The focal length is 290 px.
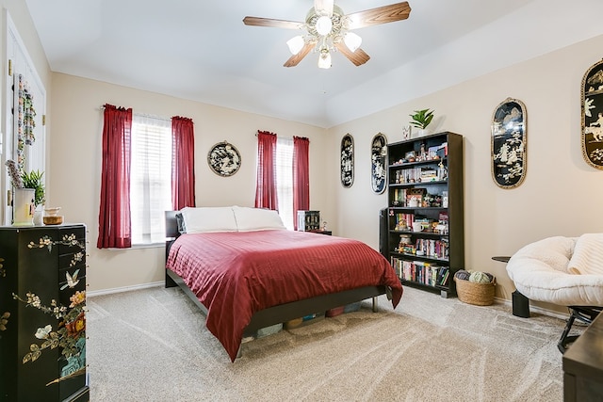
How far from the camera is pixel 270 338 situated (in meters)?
2.38

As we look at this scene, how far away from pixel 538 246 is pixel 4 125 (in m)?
4.04

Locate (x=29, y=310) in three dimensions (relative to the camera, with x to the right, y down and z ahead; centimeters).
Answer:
(-127, 51, 135)

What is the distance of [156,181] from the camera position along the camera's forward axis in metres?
4.02

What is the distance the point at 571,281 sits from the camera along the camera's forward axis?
75.5 inches

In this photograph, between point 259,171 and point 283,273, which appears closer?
point 283,273

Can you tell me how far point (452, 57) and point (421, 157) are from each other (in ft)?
3.96

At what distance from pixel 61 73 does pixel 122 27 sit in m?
1.11

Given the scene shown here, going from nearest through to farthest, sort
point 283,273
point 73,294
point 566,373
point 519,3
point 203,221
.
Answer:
point 566,373
point 73,294
point 283,273
point 519,3
point 203,221

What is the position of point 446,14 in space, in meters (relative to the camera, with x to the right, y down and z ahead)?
(1.40, -1.80, 2.80)

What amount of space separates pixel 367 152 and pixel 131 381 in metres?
4.26

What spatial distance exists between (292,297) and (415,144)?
9.75ft

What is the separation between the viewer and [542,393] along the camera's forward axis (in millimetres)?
1665

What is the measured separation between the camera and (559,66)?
284cm

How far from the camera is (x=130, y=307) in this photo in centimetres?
313

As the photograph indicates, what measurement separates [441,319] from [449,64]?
9.58 ft

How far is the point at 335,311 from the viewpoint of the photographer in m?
2.82

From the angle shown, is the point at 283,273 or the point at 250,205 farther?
the point at 250,205

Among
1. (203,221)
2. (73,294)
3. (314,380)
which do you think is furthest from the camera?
(203,221)

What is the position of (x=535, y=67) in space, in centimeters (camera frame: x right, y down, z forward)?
(242, -139, 300)

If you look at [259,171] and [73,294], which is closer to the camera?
[73,294]

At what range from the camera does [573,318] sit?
213 cm

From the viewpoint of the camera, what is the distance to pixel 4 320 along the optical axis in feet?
4.31
